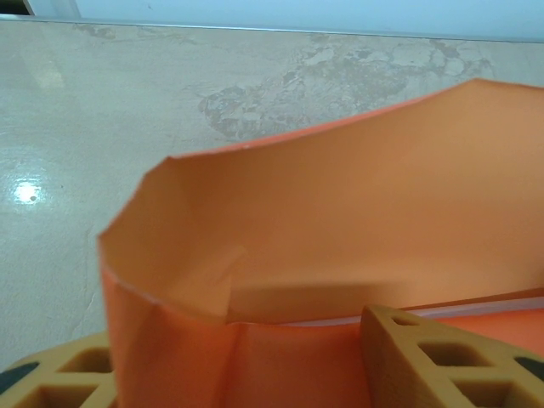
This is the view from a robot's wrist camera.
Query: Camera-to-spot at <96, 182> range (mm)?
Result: 284
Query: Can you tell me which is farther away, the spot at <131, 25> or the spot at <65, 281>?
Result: spot at <131, 25>
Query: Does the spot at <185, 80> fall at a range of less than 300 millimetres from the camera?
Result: no
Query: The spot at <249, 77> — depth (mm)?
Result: 378
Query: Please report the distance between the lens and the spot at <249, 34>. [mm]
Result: 425
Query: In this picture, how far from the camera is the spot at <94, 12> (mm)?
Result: 478
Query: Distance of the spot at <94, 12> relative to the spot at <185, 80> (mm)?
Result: 242
